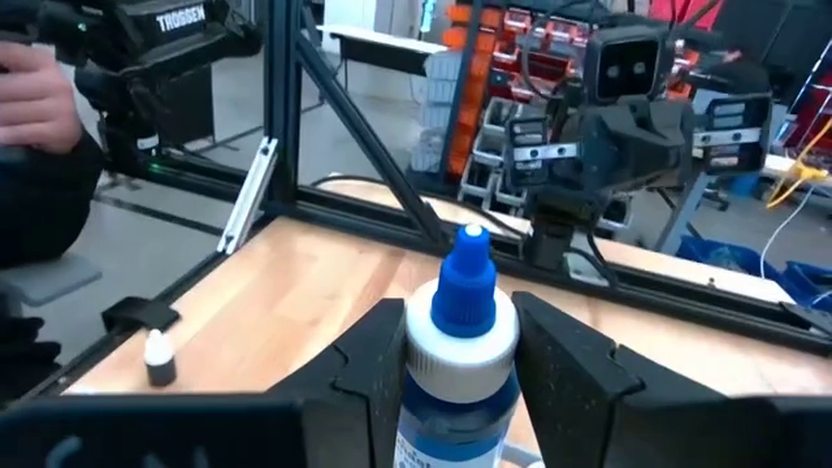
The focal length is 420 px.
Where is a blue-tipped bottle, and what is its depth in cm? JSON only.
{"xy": [463, 326], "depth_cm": 9.1}
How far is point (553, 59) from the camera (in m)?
1.94
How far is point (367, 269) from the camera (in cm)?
50.2
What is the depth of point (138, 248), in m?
1.76
